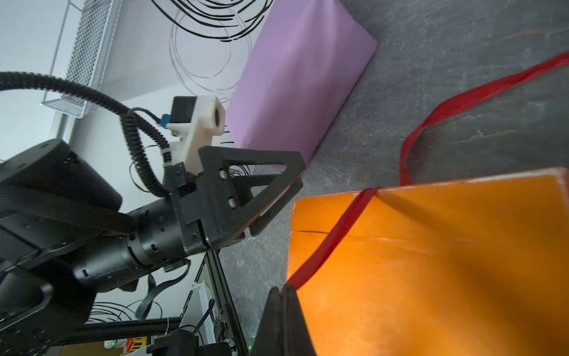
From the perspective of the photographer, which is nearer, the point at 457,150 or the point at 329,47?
the point at 457,150

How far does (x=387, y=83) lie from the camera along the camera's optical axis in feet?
0.999

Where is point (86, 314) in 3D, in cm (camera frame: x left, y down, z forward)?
(16.6, 10.6, 17.5)

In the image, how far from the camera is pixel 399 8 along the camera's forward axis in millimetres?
321

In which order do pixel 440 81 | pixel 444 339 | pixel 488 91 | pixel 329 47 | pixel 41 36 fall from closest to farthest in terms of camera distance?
pixel 444 339 < pixel 488 91 < pixel 440 81 < pixel 329 47 < pixel 41 36

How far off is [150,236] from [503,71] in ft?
1.147

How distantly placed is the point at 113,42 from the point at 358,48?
0.464m

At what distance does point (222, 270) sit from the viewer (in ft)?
1.833

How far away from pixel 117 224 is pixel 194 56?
1.462 ft

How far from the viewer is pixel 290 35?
29.2 cm

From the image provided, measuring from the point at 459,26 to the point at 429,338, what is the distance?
303 mm

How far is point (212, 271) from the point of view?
0.597m

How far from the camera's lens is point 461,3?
0.251m

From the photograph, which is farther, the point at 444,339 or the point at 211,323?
the point at 211,323

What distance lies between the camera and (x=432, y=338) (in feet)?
0.411

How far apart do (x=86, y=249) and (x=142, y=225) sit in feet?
0.160

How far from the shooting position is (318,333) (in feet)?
0.578

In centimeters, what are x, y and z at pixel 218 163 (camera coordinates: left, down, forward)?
(4.9, -1.0, 15.6)

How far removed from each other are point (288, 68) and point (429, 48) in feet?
0.595

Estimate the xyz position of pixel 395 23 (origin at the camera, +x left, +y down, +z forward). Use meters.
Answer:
(-0.168, -0.219, 0.321)

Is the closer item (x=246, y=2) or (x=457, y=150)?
(x=457, y=150)

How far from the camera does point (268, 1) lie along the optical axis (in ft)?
1.693

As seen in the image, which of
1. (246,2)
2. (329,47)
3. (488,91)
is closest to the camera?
(488,91)
